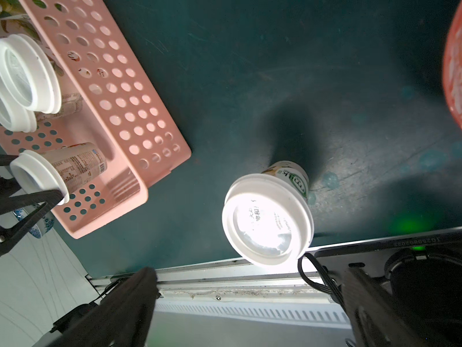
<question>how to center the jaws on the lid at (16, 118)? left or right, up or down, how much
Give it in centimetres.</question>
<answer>28.6 to the left, then 3.3 up</answer>
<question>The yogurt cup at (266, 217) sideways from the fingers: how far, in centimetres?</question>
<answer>1.4 to the right</answer>
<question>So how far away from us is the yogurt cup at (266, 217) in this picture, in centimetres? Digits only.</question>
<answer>13.8</answer>
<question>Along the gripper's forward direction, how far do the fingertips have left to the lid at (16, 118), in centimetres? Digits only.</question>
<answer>17.5</answer>
